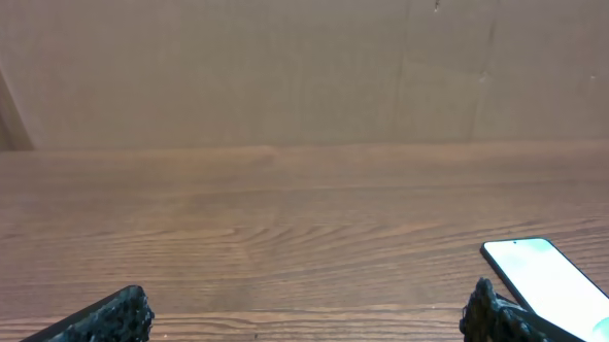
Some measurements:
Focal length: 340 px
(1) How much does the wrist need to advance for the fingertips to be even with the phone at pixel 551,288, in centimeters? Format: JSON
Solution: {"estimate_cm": 16.2}
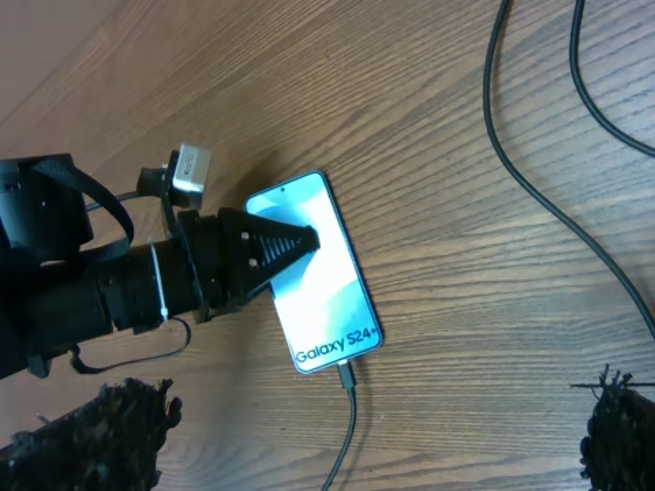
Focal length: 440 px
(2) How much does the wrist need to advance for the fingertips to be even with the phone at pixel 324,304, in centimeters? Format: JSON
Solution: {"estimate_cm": 25.1}
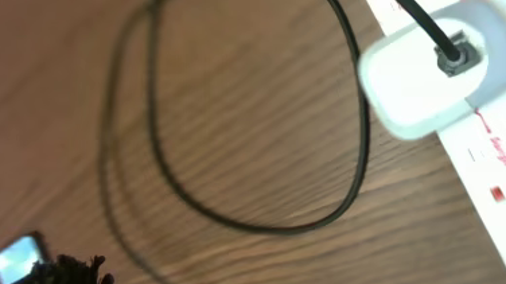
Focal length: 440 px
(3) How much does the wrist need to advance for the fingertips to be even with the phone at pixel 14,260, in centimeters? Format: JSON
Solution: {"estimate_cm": 25.1}
